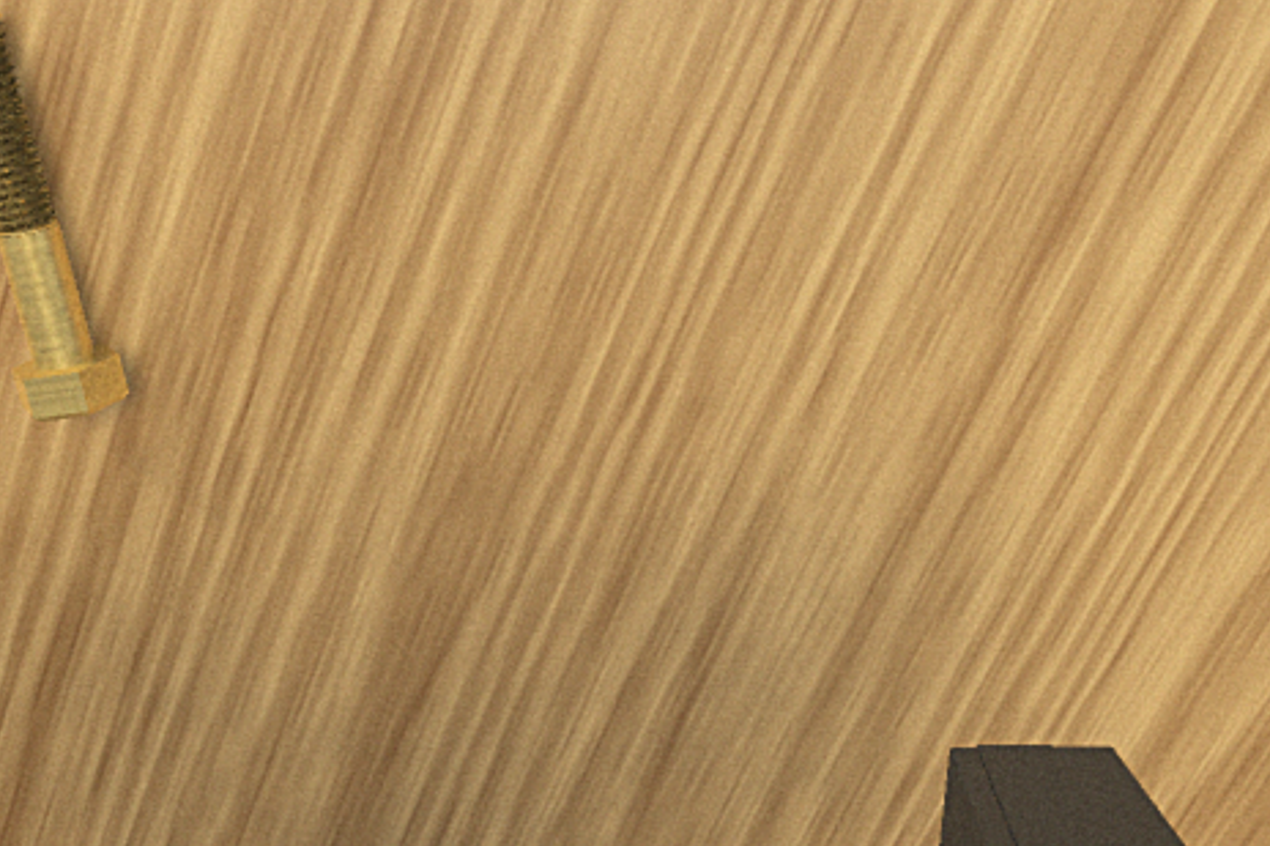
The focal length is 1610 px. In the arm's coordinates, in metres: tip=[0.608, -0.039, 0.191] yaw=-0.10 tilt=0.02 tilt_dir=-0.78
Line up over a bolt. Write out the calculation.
Bolt: at (28, 234)
Spot straight below the gripper: (436, 354)
Error right in the image ≈ -0.049 m
Error up in the image ≈ 0.018 m
Image right, in the arm's axes = (cos(yaw), sin(yaw)) = (cos(-0.10), sin(-0.10)) = (0.995, -0.100)
Image up, in the arm's axes = (-sin(yaw), cos(yaw)) = (0.100, 0.995)
Move = error right × image right + error up × image up = -0.049 × (0.995, -0.100) + 0.018 × (0.100, 0.995) = (-0.047, 0.023) m
Target = tip + move = (0.608, -0.039) + (-0.047, 0.023) = (0.561, -0.016) m
Length of the move = √((-0.047)² + 0.023²) = 0.052 m
Lined up before the move (within 0.02 m)? 0.052 ≥ 0.02, so no
